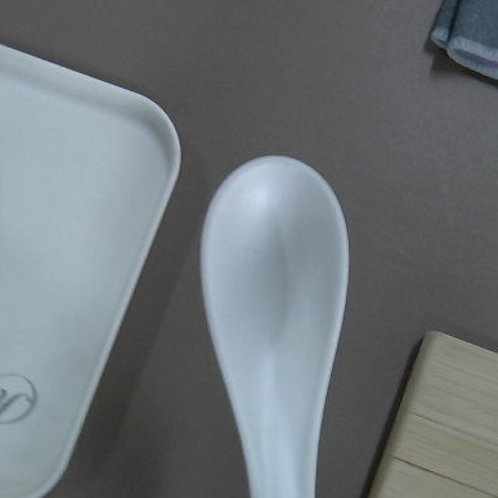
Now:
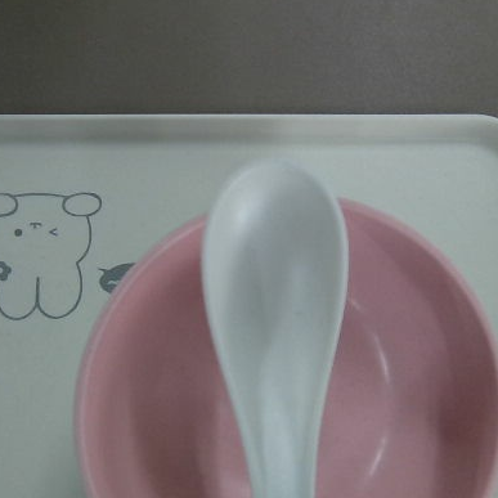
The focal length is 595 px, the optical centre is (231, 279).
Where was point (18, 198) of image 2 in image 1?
out of view
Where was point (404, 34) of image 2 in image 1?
[130, 6]
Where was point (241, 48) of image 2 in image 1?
out of view
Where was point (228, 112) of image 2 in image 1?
out of view
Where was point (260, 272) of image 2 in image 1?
out of view
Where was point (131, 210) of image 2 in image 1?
out of view
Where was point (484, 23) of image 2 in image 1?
[205, 21]
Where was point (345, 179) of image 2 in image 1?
[19, 116]
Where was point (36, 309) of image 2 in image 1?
out of view
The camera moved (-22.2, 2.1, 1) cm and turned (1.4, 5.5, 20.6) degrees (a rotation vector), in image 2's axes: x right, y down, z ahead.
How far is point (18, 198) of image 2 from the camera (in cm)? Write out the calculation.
Match in image 1: out of view, so can't triangulate
Depth by eye ≈ 29.5 cm
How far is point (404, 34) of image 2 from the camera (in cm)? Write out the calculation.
Match in image 1: (130, 6)
Lens distortion: small
Corrected for the turn = (130, 6) rotated by (-1.4, -5.5, -20.6) degrees = (-17, 80)
Parallax in x = -17 - 404 = -421 px
Pixels from centre = -17 - 231 = -248 px
Depth = (focal length × move right - pixels from centre × move ahead) / parallax = (595 × (-22.2) - (-248) × 1) / (-421) = (-13209 - (-248)) / (-421) = -12961 / (-421) = 30.8 cm
